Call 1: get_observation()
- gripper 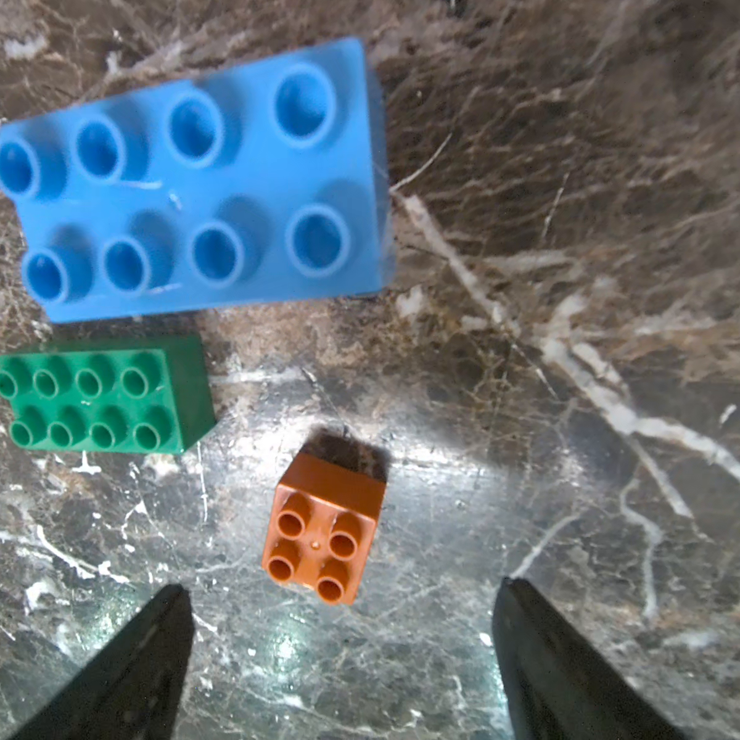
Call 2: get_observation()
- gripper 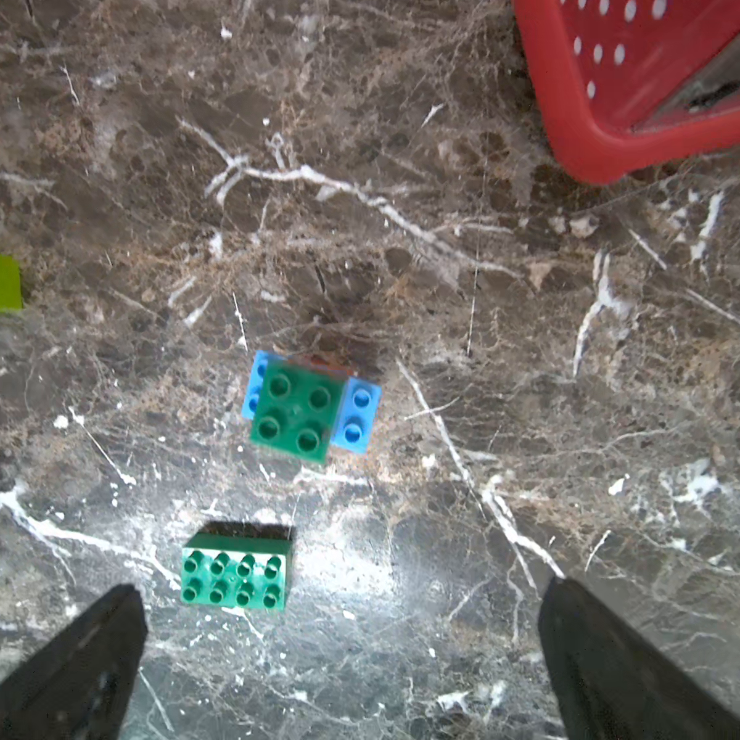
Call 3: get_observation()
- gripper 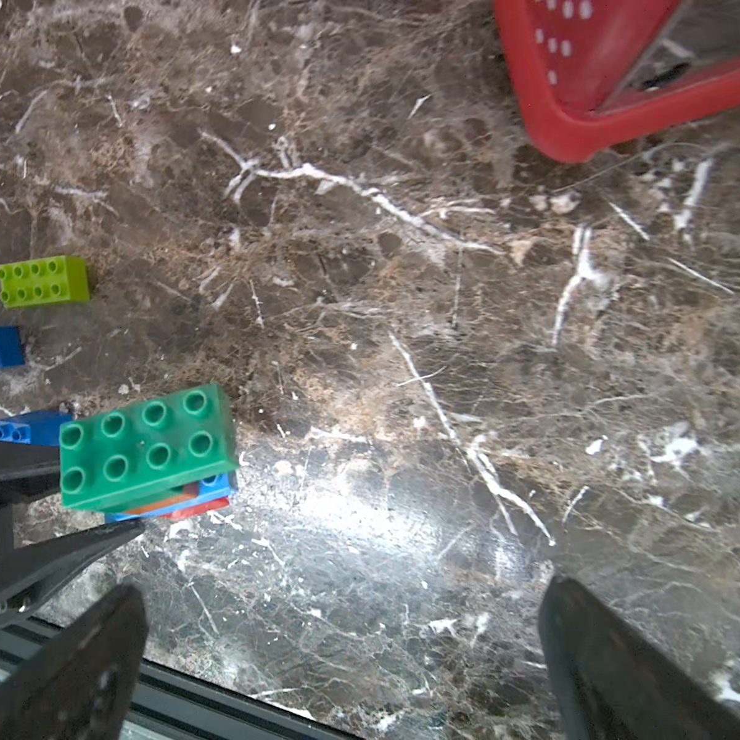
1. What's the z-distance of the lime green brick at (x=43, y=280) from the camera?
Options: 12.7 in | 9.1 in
12.7 in
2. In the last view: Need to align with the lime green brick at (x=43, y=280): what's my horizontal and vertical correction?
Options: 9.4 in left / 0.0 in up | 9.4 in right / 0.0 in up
9.4 in left / 0.0 in up
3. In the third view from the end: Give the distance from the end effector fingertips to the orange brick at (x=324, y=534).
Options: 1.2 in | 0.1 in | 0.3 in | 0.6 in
1.2 in
